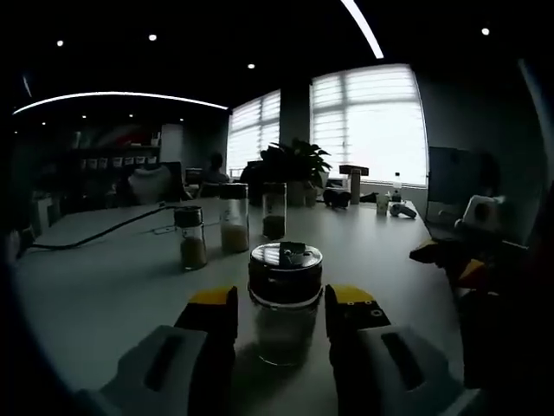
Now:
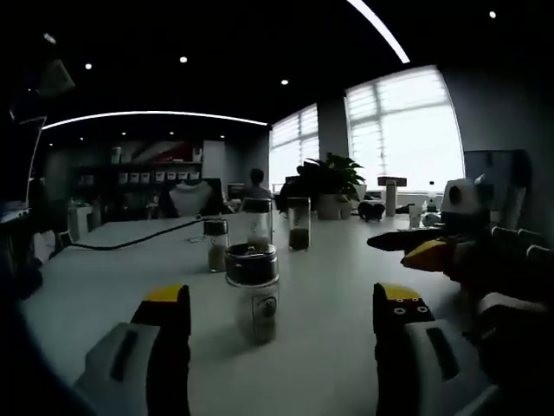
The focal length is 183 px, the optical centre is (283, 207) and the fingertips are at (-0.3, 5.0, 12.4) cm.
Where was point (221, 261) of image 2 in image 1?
[198, 257]
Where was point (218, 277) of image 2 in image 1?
[195, 276]
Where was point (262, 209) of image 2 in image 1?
[237, 194]
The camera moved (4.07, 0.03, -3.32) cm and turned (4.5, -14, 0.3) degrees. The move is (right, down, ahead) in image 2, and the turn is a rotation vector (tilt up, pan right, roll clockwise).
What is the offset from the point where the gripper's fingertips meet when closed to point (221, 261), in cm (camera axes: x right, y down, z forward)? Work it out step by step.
Same point in image 1: (198, 257)
Lens distortion: too large to triangulate
Estimated depth ≈ 28.8 cm
Right of the camera ≈ -10.5 cm
Down from the camera ≈ 9.1 cm
Offset = (right, down, depth) − fingertips = (-10.5, 9.1, 28.8) − (-0.3, 5.0, 12.4) = (-10.2, 4.1, 16.4) cm
If I closed now, would that point be between the fingertips? no
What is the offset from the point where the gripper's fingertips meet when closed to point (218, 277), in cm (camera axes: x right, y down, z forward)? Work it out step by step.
Same point in image 1: (195, 276)
Lens distortion: too large to triangulate
Estimated depth ≈ 26.5 cm
Right of the camera ≈ -10.4 cm
Down from the camera ≈ 11.3 cm
Offset = (right, down, depth) − fingertips = (-10.4, 11.3, 26.5) − (-0.3, 5.0, 12.4) = (-10.1, 6.3, 14.1) cm
If I closed now, would that point be between the fingertips? no
